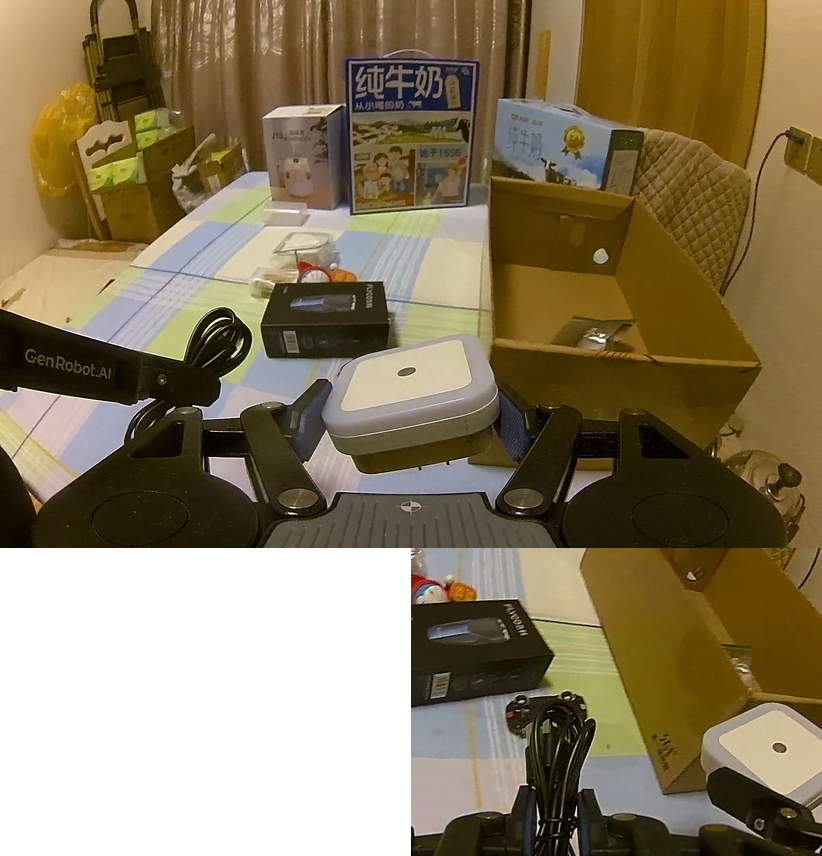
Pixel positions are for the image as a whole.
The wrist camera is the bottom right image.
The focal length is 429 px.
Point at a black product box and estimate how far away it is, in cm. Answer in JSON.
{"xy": [468, 653], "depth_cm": 32.5}
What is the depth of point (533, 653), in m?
0.35
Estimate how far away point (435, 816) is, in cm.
27.3
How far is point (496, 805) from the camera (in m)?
0.29
